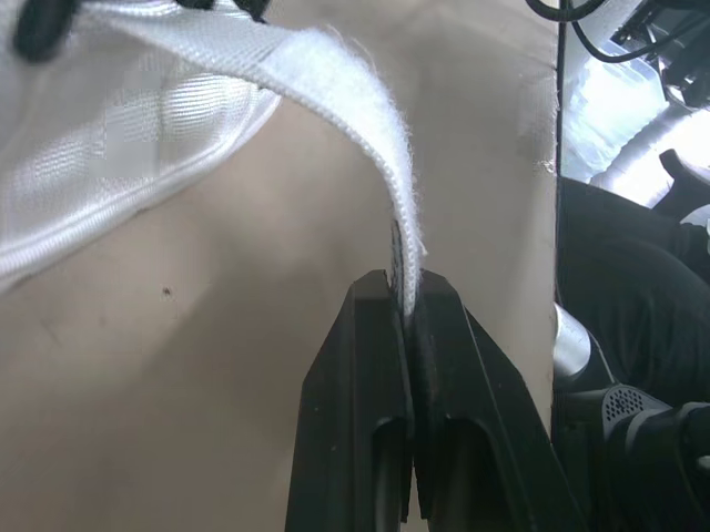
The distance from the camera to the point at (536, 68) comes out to 29.5 cm.
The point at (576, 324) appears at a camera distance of 43.1 cm.
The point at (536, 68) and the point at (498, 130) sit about 11.2 cm from each other.
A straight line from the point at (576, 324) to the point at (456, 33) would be 30.2 cm long.
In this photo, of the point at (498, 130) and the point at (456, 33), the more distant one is the point at (456, 33).
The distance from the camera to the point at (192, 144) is 12.3 cm.
